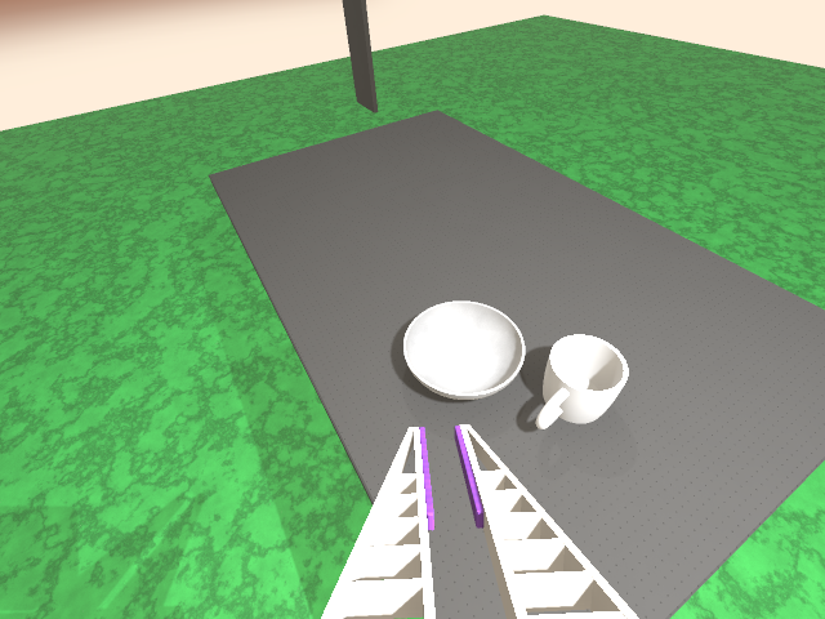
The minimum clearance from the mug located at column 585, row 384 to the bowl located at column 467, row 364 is 2.3 centimetres.
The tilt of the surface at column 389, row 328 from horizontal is 0°.
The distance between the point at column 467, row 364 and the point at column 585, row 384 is 13.1 centimetres.
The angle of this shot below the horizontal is 46°.
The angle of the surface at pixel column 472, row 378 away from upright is 89°.
